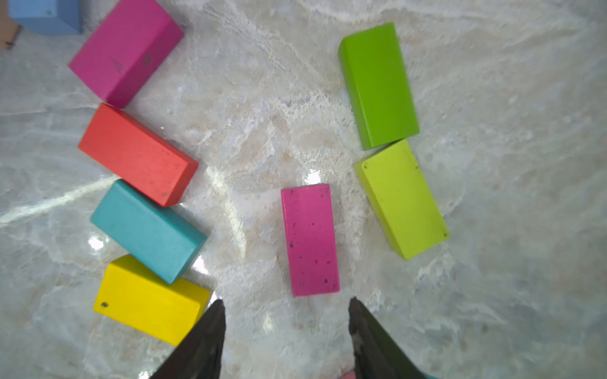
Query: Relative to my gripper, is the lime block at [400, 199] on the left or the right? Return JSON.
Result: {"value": "right"}
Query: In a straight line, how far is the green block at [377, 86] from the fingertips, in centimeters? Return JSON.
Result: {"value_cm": 11.7}
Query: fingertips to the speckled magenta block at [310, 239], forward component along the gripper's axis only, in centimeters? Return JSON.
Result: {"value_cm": 3.5}
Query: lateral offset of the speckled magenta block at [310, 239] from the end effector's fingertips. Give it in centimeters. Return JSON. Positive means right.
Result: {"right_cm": 1.1}
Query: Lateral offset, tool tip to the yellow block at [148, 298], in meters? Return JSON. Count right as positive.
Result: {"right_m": -0.084}
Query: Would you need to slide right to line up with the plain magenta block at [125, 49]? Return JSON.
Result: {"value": false}
